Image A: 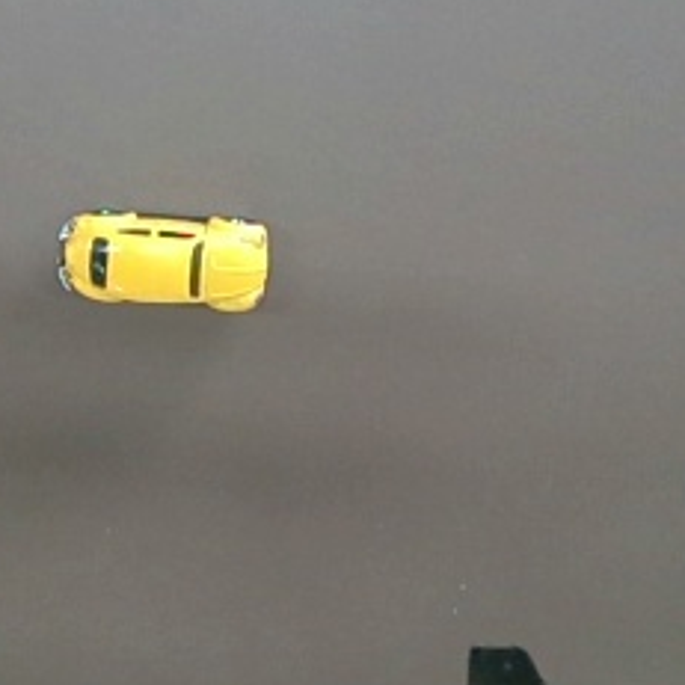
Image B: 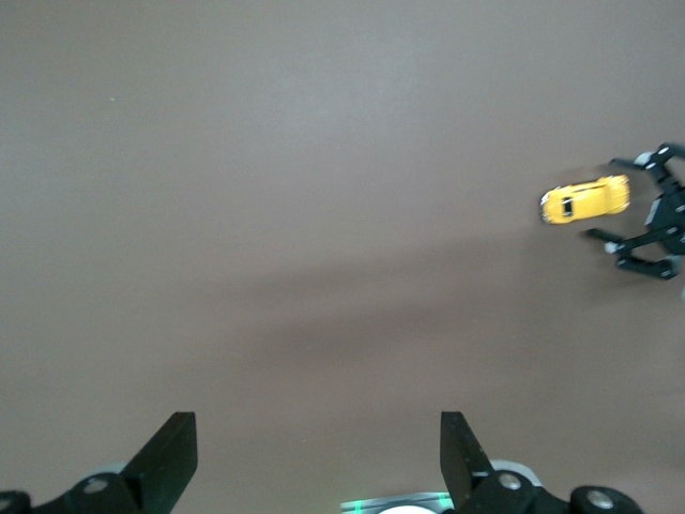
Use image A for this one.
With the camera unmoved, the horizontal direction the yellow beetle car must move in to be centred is right.
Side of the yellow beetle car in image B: right.
